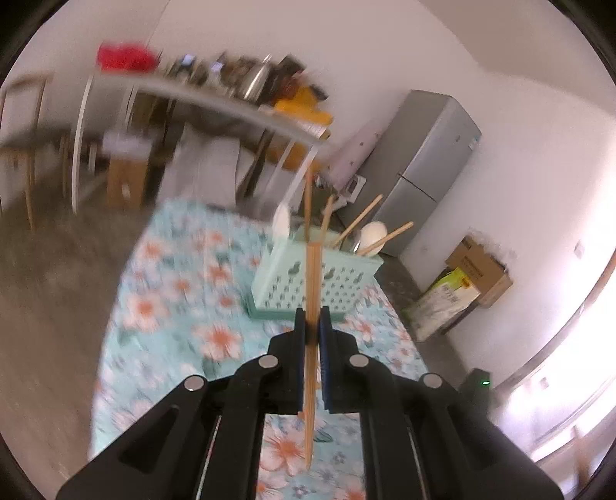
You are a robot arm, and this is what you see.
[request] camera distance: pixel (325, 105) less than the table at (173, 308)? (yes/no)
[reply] no
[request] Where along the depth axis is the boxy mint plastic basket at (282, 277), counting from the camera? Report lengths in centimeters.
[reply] 31.8 cm
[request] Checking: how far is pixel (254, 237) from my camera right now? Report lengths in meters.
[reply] 0.509 m
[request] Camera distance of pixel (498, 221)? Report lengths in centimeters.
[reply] 147.4 cm
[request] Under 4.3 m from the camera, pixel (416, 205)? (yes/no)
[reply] yes
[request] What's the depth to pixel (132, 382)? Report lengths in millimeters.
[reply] 174 mm
